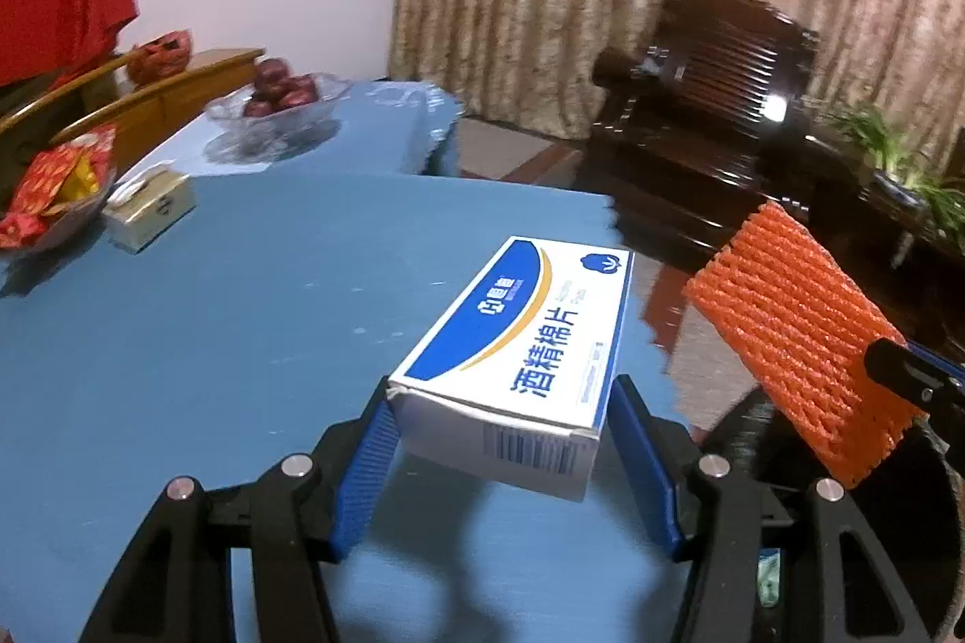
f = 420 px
Q1. Not the length, the width: how wide is the white box seen at [501, 394]? Measure in m. Digits only.
A1. 0.053

Q2. Which is at a greater distance from the camera, the tissue box seen at [155, 198] or the white box seen at [501, 394]?
A2. tissue box

